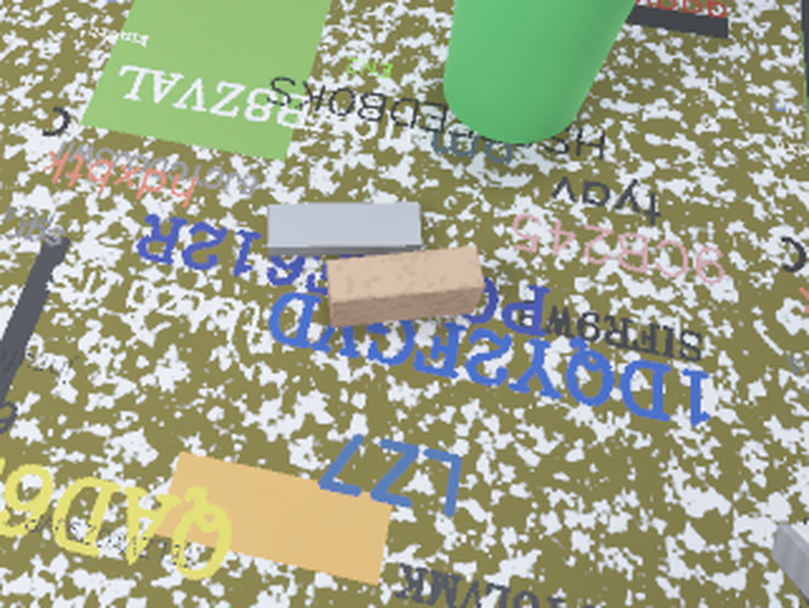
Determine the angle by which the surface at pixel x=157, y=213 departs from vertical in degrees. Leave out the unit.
90
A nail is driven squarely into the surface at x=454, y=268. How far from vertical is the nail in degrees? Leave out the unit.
0
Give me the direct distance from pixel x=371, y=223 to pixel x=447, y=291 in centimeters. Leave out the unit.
4.9
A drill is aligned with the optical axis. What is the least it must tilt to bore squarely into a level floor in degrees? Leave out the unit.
24
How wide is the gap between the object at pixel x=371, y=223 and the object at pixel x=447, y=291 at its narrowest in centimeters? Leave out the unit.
1.1
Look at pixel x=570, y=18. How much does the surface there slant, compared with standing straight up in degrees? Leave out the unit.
2
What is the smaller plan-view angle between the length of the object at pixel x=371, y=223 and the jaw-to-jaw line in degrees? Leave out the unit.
1
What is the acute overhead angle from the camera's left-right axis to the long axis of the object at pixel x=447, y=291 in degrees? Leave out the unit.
9
